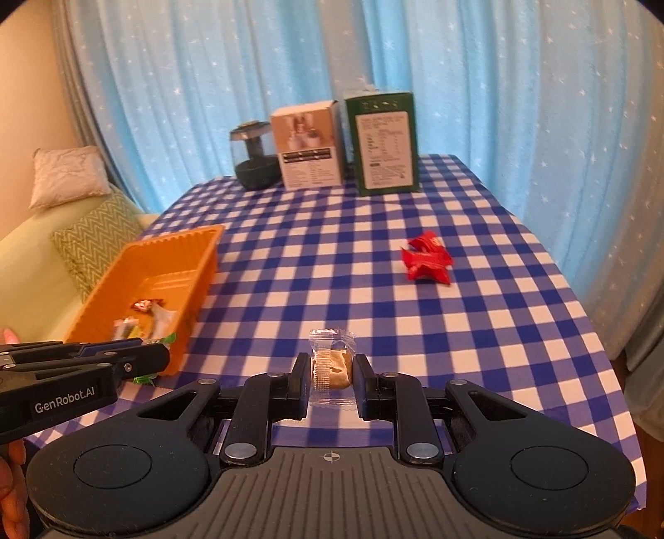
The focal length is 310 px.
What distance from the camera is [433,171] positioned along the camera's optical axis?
0.674 m

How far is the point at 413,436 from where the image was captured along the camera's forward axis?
62 mm

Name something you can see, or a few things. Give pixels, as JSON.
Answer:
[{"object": "clear-wrapped biscuit", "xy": [332, 365]}]

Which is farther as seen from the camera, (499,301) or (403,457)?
(499,301)

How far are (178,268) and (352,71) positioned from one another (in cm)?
64.0

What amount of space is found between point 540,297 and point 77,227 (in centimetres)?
154.2

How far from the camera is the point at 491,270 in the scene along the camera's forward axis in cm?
39.1

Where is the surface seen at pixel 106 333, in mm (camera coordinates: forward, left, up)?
(387, 351, -72)

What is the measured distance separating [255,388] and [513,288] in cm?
37.5

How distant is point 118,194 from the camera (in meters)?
1.173

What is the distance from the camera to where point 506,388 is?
0.845ft

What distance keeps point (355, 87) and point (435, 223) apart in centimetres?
47.6

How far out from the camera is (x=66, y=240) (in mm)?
961

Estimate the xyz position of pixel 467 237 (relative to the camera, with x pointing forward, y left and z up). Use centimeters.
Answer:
(45.4, -21.4, 7.8)

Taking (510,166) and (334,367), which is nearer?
(334,367)

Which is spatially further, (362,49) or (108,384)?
(362,49)

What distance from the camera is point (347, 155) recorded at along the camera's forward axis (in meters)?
0.742

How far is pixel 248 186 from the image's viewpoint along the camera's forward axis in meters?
0.738
